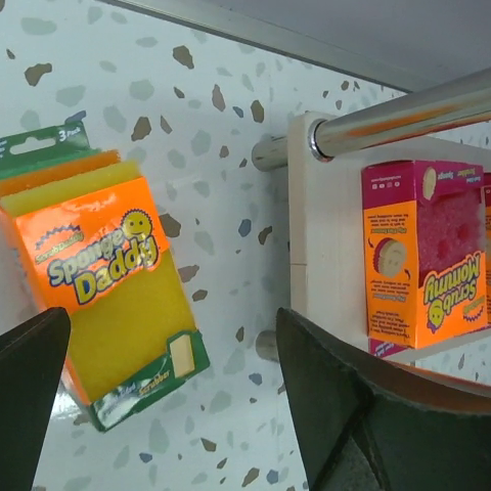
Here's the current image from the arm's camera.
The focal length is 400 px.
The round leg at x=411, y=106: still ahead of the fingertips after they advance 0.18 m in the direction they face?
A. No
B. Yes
A
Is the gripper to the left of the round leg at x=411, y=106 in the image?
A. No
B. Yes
B
